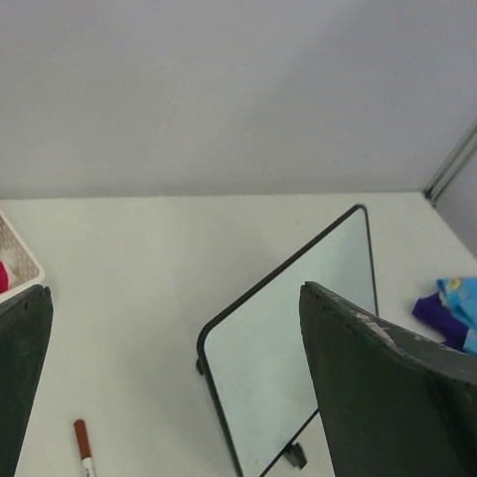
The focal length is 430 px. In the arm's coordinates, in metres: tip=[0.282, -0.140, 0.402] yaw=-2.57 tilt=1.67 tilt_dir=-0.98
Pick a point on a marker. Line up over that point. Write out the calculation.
Marker: pixel (80, 429)
Where the gripper would land: below the image
Gap right in the image ≈ -0.050 m
Gap up in the image ≈ 0.094 m
Image right, in the arm's axes = (cos(yaw), sin(yaw)) = (cos(-2.57), sin(-2.57)) = (-0.841, -0.541)
Image up, in the arm's axes = (-sin(yaw), cos(yaw)) = (0.541, -0.841)
Move = gap right · image right + gap up · image up = -0.050 · (-0.841, -0.541) + 0.094 · (0.541, -0.841) = (0.093, -0.052) m
Target = tip + move = (0.282, -0.140) + (0.093, -0.052) = (0.375, -0.192) m
Distance to move = √(0.093² + (-0.052)²) = 0.107 m
Already lined up (within 0.02 m)? 0.107 ≥ 0.02, so no
